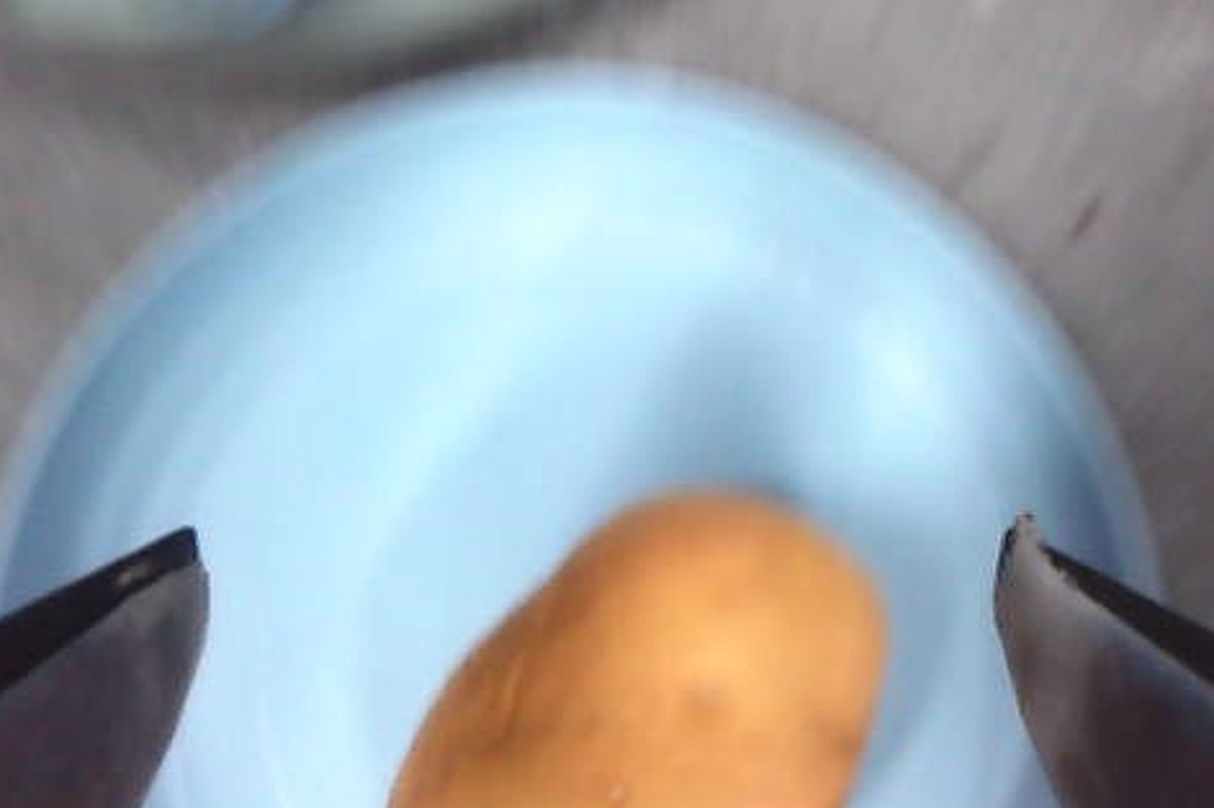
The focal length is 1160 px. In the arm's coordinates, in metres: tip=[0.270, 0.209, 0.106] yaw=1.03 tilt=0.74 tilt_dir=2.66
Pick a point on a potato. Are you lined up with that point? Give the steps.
Potato: at (672, 706)
Spot straight below the gripper: (613, 603)
Error right in the image ≈ 0.009 m
Error up in the image ≈ -0.015 m
Image right, in the arm's axes = (cos(yaw), sin(yaw)) = (cos(1.03), sin(1.03)) = (0.515, 0.857)
Image up, in the arm's axes = (-sin(yaw), cos(yaw)) = (-0.857, 0.515)
Move = error right × image right + error up × image up = 0.009 × (0.515, 0.857) + (-0.015) × (-0.857, 0.515) = (0.017, 0.000) m
Target = tip + move = (0.270, 0.209) + (0.017, 0.000) = (0.287, 0.209) m
Distance to move = √(0.017² + 0.000²) = 0.017 m
Lined up (within 0.02 m)? 0.017 < 0.02, so yes
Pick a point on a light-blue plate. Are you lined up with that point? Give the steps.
Light-blue plate: at (513, 302)
Spot straight below the gripper: (613, 603)
Error right in the image ≈ -0.022 m
Error up in the image ≈ 0.066 m
Image right, in the arm's axes = (cos(yaw), sin(yaw)) = (cos(1.03), sin(1.03)) = (0.515, 0.857)
Image up, in the arm's axes = (-sin(yaw), cos(yaw)) = (-0.857, 0.515)
Move = error right × image right + error up × image up = -0.022 × (0.515, 0.857) + 0.066 × (-0.857, 0.515) = (-0.068, 0.015) m
Target = tip + move = (0.270, 0.209) + (-0.068, 0.015) = (0.202, 0.224) m
Distance to move = √((-0.068)² + 0.015²) = 0.070 m
Lined up (within 0.02 m)? 0.070 ≥ 0.02, so no
